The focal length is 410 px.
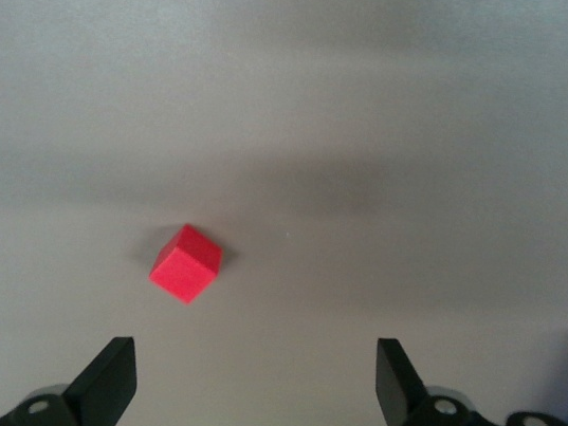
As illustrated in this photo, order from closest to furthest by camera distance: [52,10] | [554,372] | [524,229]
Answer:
[52,10], [524,229], [554,372]

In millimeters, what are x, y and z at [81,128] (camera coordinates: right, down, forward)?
(-135, -56, 270)

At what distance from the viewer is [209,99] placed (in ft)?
0.861

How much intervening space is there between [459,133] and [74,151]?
260 millimetres

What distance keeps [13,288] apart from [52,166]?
0.119m

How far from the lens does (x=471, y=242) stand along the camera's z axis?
0.310 m

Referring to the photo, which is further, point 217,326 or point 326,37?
point 217,326

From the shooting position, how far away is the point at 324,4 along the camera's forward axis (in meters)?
0.236

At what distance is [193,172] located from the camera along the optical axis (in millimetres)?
286

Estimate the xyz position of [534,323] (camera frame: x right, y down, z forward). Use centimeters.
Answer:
(21.3, 9.4, 34.7)

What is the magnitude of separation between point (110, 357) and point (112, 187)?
0.604ft

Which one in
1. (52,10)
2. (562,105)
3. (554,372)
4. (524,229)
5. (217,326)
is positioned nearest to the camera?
(52,10)

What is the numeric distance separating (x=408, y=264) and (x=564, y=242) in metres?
0.118

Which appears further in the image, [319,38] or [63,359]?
[63,359]

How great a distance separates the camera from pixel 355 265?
32.1 cm

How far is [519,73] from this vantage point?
0.255m

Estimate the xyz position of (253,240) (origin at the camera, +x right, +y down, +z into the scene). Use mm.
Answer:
(-23, 21, 311)

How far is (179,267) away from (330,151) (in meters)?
0.132

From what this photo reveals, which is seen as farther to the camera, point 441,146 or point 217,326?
point 217,326

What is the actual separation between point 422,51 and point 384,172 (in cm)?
8.1

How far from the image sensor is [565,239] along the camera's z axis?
0.310 metres

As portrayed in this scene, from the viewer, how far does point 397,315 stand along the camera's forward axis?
13.50 inches

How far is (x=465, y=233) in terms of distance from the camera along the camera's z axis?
30.7cm
